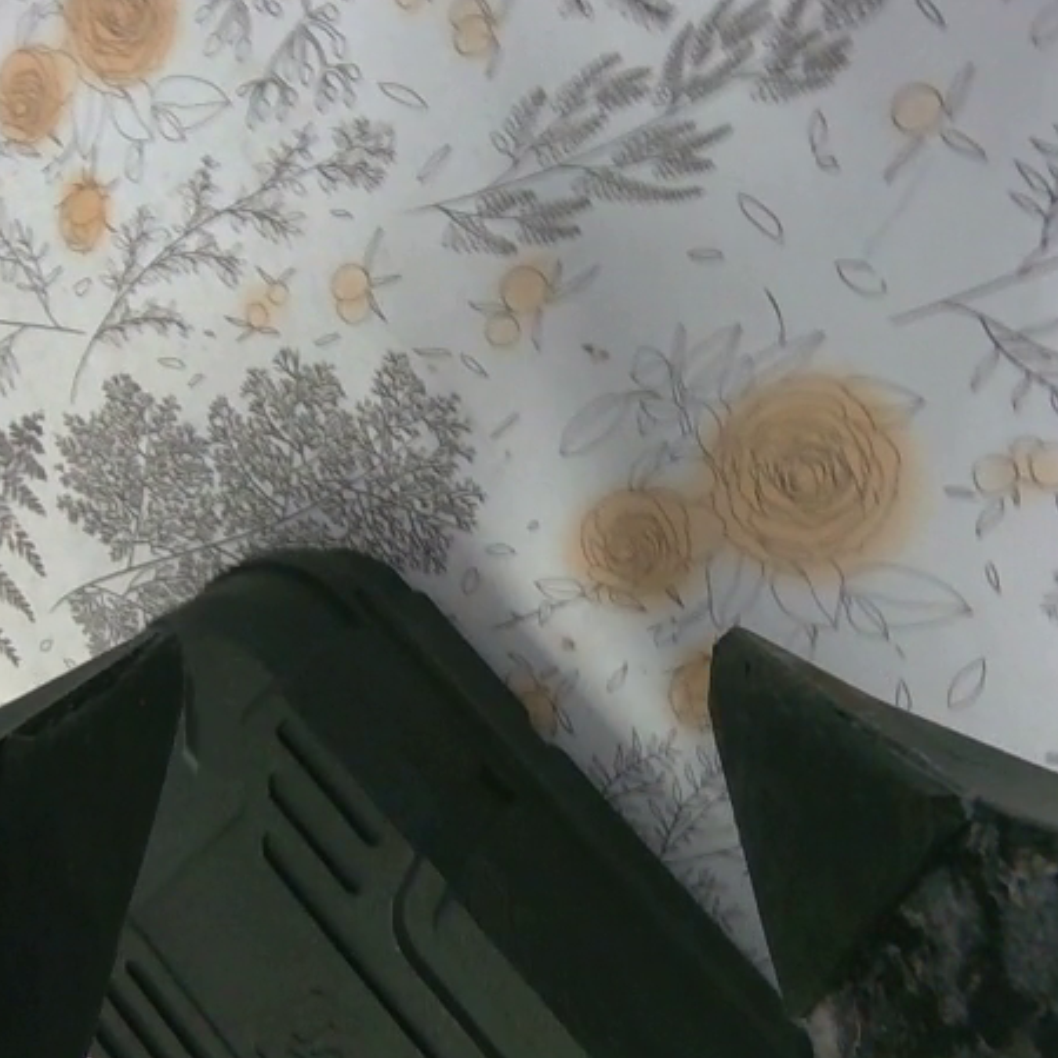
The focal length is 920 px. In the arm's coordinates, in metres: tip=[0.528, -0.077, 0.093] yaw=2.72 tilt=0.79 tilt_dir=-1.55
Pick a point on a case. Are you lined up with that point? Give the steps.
Case: pixel (393, 894)
Where the gripper would land, going straight down: (587, 547)
Gap right in the image ≈ -0.021 m
Gap up in the image ≈ -0.062 m
Image right, in the arm's axes = (cos(yaw), sin(yaw)) = (cos(2.72), sin(2.72)) = (-0.912, 0.409)
Image up, in the arm's axes = (-sin(yaw), cos(yaw)) = (-0.409, -0.912)
Move = gap right × image right + gap up × image up = -0.021 × (-0.912, 0.409) + (-0.062) × (-0.409, -0.912) = (0.045, 0.048) m
Goal = tip + move = (0.528, -0.077) + (0.045, 0.048) = (0.573, -0.029) m
Distance to move = √(0.045² + 0.048²) = 0.066 m
Lined up (within 0.02 m)? 0.066 ≥ 0.02, so no
